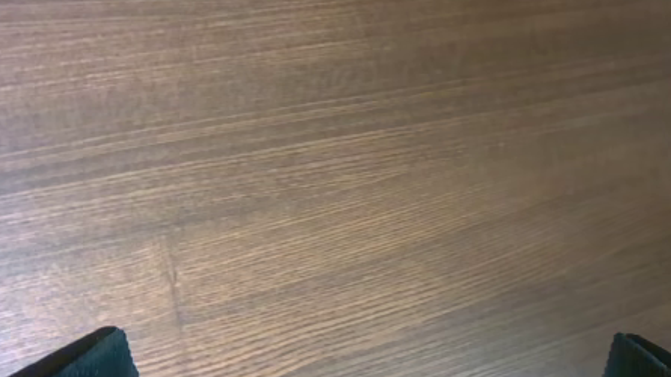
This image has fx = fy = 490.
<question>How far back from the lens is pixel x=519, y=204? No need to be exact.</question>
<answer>That's 35 cm.</answer>
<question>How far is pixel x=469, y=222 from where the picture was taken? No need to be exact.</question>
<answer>Roughly 34 cm.</answer>
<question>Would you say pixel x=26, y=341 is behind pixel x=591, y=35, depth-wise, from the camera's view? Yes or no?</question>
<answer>no</answer>
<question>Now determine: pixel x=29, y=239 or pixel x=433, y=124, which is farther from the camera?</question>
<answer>Pixel x=433, y=124 is further away.</answer>
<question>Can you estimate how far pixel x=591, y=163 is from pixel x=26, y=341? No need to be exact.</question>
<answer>Approximately 40 cm.</answer>
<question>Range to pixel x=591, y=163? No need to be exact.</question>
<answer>Roughly 37 cm from the viewpoint.</answer>
